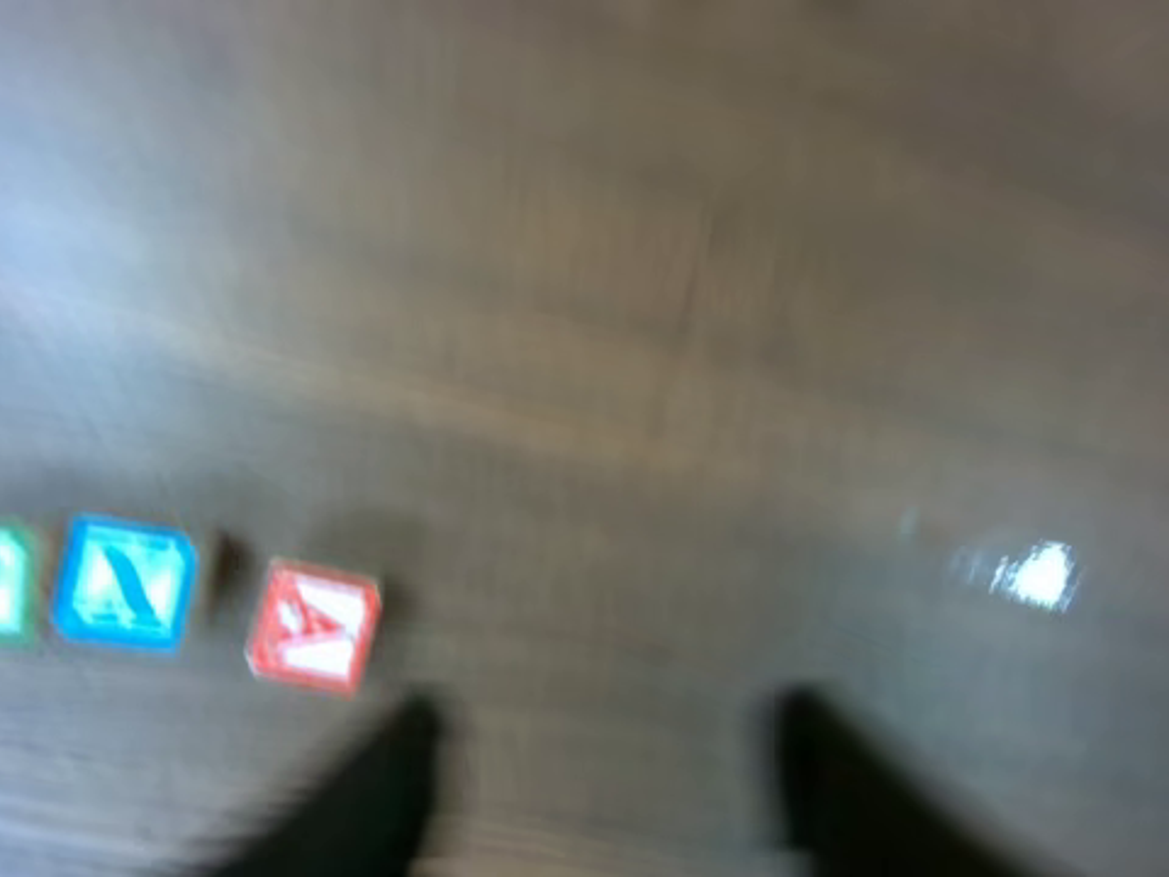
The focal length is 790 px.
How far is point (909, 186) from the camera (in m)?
0.303
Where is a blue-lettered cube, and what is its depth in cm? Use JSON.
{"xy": [127, 563], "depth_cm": 20.8}
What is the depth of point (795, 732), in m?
0.089
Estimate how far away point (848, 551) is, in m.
0.296
